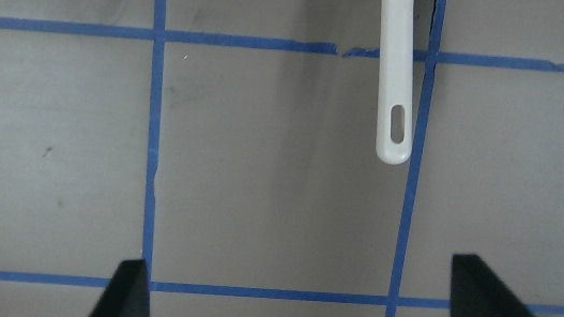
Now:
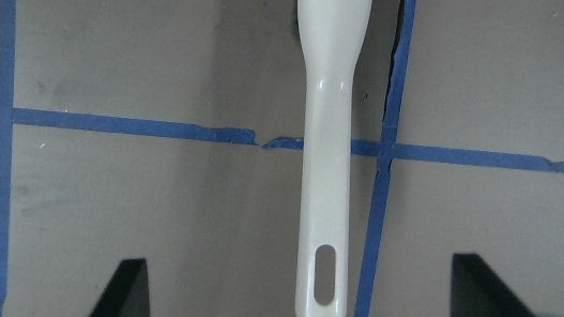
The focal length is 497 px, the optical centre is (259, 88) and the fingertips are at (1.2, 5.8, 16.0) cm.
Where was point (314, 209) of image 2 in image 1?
[390, 81]
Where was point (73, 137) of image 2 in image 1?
[207, 50]
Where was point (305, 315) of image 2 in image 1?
[384, 151]
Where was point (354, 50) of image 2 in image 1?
out of view
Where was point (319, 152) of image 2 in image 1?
[392, 45]
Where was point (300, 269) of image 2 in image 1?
[379, 121]
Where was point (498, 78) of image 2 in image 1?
[515, 2]
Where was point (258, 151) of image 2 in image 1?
[338, 59]
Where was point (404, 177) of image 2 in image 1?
[444, 76]
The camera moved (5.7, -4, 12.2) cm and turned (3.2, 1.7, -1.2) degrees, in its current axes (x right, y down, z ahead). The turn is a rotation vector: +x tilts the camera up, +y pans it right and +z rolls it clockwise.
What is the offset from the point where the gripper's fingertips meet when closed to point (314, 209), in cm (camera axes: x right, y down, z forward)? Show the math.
Match in image 1: (390, 81)
Lens distortion: small
Corrected for the turn = (390, 81) rotated by (-3.2, -1.7, 1.2) degrees = (374, 111)
Shift in y = 111 - 209 = -98 px
Pixels from centre = 111 - 88 = 23 px
Depth = (focal length * move down - pixels from centre * move ahead) / shift = (497 * (-4) - 23 * 12.2) / (-98) = (-1988 - 280.6) / (-98) = -2268.6 / (-98) = 23.1 cm
Right of the camera = (x - centre x) * depth / focal length = (314 - 259) * 23.1 / 497 = 2.6 cm
Down from the camera = (y - centre y) * depth / focal length = (209 - 88) * 23.1 / 497 = 5.6 cm
From the fingertips = (right, down, depth) - fingertips = (2.6, 5.6, 23.1) - (1.2, 5.8, 16.0) = (1.4, -0.2, 7.1) cm
Would closing now pinch that exact spot? no
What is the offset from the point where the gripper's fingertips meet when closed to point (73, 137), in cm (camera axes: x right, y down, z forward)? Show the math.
Match in image 1: (207, 50)
Lens distortion: small
Corrected for the turn = (207, 50) rotated by (-3.2, -1.7, 1.2) degrees = (193, 77)
Shift in x = 193 - 73 = 120 px
Pixels from centre = 193 - 259 = -66 px
Depth = (focal length * move right - pixels from centre * move ahead) / shift = (497 * 5.7 - (-66) * 12.2) / 120 = (2832.9 - (-805.2)) / 120 = 3638.1 / 120 = 30.3 cm
Right of the camera = (x - centre x) * depth / focal length = (73 - 259) * 30.3 / 497 = -11.3 cm
Down from the camera = (y - centre y) * depth / focal length = (137 - 88) * 30.3 / 497 = 3.0 cm
From the fingertips = (right, down, depth) - fingertips = (-11.3, 3.0, 30.3) - (1.2, 5.8, 16.0) = (-12.5, -2.8, 14.3) cm
Would closing now pinch that exact spot? no
